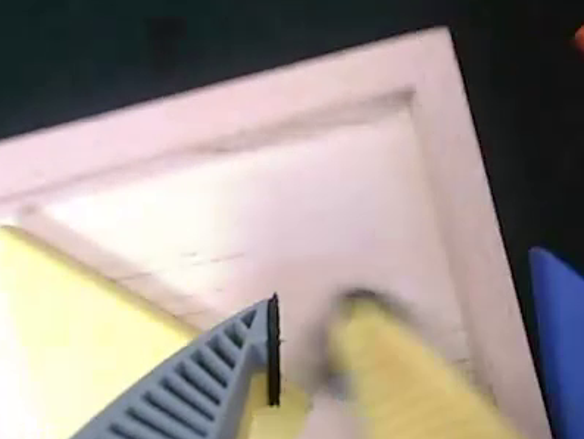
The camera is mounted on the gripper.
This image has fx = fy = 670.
<question>What is the true 3D distance from the large yellow triangle at (80, 317) to the spot at (9, 438)? Reply in plain English.</question>
<answer>Around 1.0 in.</answer>
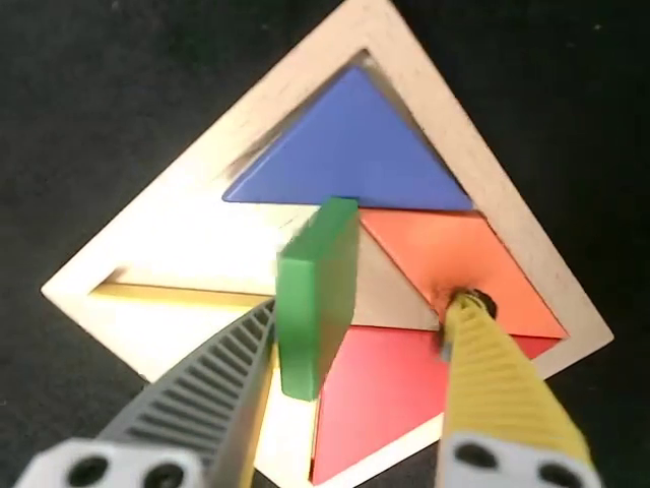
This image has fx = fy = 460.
<question>What is the true 3D distance from the red triangle at (376, 397) to the large blue triangle at (350, 153)? Reply in plain English.</question>
<answer>Around 3.1 in.</answer>
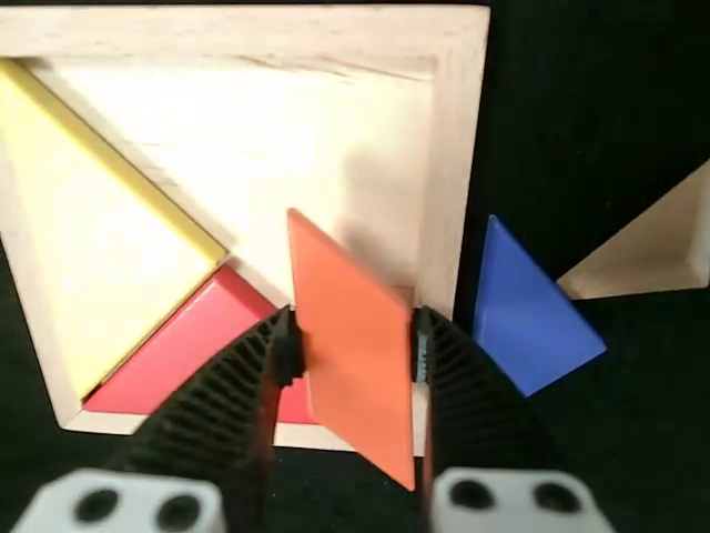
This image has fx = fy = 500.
<question>What is the true 3D distance from the blue triangle at (526, 318) to the spot at (341, 225)? Reply in plain English.</question>
<answer>Around 2.2 in.</answer>
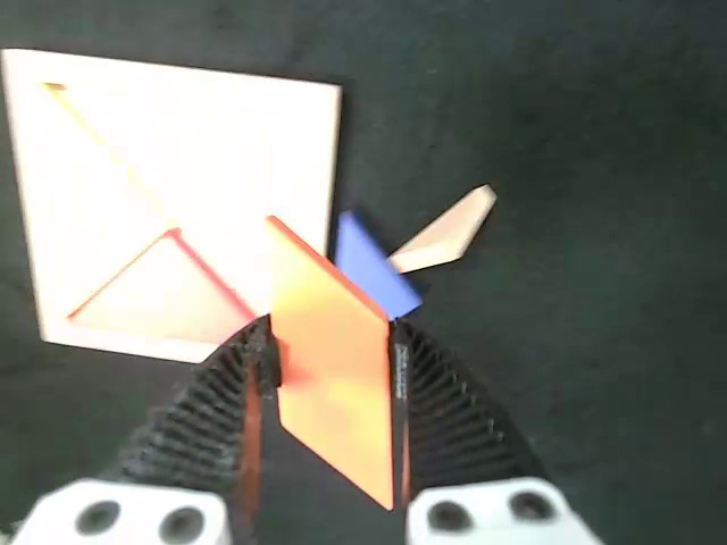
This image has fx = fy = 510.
<question>What is the true 3D distance from the purple-blue triangle at (369, 267) to the square wooden tray at (324, 114)? Reply in plain English.</question>
<answer>Around 2.4 in.</answer>
